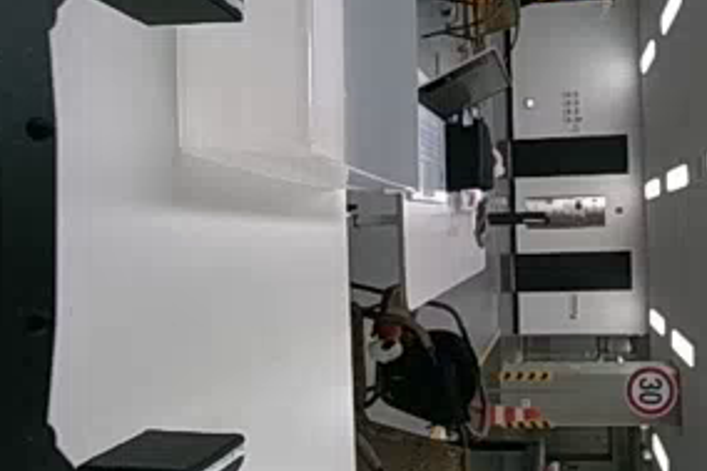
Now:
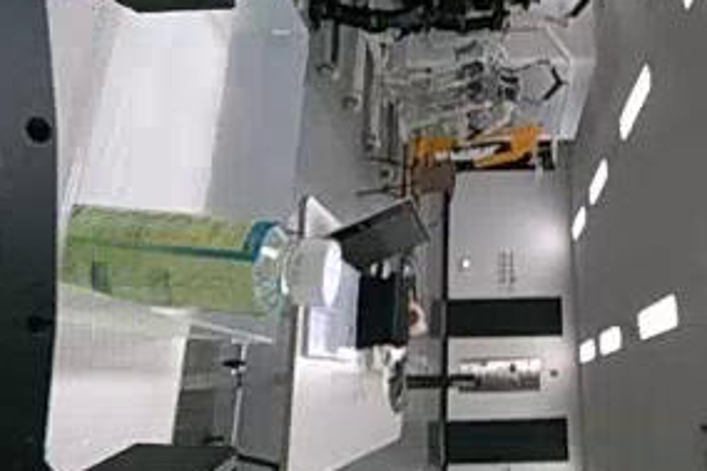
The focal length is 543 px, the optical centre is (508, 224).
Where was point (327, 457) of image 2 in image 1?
[432, 283]
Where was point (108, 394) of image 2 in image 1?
[307, 235]
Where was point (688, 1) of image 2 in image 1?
out of view
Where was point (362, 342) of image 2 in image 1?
[451, 186]
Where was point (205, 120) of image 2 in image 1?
out of view
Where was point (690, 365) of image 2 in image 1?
out of view
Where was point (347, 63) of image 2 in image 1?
out of view
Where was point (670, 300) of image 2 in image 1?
out of view
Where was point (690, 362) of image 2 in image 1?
out of view
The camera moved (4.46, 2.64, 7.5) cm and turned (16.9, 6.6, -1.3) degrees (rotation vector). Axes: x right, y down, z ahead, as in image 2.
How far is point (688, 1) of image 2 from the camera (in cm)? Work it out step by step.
In image 1: out of view, so can't triangulate
Depth by eye ≈ 446.5 cm
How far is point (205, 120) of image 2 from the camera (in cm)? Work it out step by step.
In image 1: out of view, so can't triangulate
Depth by eye ≈ 52.7 cm
